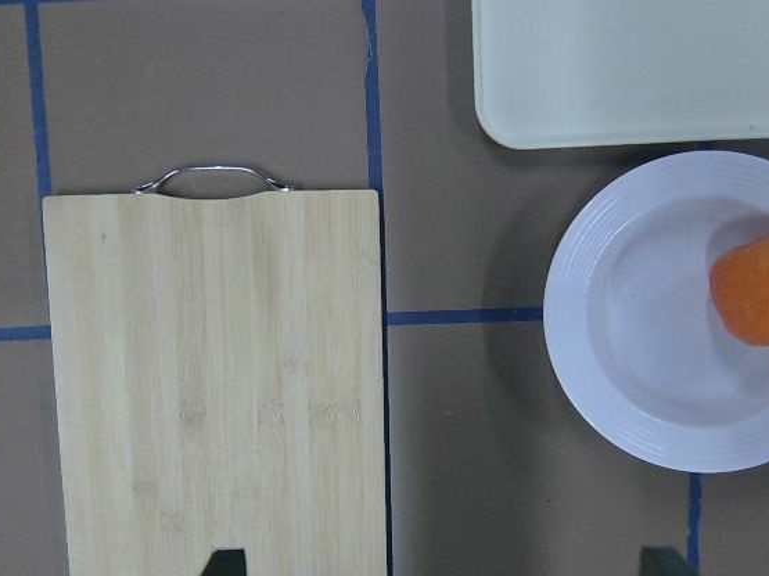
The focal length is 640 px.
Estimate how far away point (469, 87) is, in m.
0.461
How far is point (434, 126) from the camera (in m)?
0.464
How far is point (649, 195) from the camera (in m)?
0.443
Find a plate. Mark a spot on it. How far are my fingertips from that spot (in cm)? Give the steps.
Where the fingertips would meet: at (437, 565), depth: about 16.0 cm
Plate: at (650, 366), depth: about 47.3 cm
Forward = object depth - fingertip depth = 47.3 - 16.0 = 31.3 cm
Right of the fingertips: about 18.1 cm
Down from the fingertips: about -3.4 cm
Distance = sqrt(forward^2 + right^2 + down^2) = sqrt(31.3^2 + 18.1^2 + (-3.4)^2) = 36.3 cm
